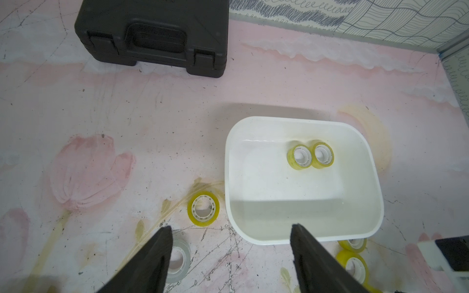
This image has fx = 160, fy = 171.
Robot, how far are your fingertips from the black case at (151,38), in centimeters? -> The fingertips are 31.9 centimeters from the black case at (151,38).
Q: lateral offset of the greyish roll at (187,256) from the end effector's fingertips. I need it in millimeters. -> That's 61 millimeters to the left.
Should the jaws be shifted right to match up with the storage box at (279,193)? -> Yes.
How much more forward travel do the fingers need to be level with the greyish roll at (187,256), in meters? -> Something like 0.074 meters.
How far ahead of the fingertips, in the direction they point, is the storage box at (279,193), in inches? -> The storage box at (279,193) is 6.2 inches ahead.
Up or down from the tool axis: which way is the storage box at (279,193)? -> In the gripper's own frame, the vertical direction toward the storage box at (279,193) is down.
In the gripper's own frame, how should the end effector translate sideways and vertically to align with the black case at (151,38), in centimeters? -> The in-plane displacement from the gripper axis to the black case at (151,38) amounts to 13.7 centimeters to the left and 11.0 centimeters up.
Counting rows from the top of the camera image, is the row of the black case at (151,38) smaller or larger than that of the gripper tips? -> The row number is smaller for the black case at (151,38).
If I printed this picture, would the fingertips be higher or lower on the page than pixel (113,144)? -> In the picture, the fingertips appear lower than pixel (113,144).
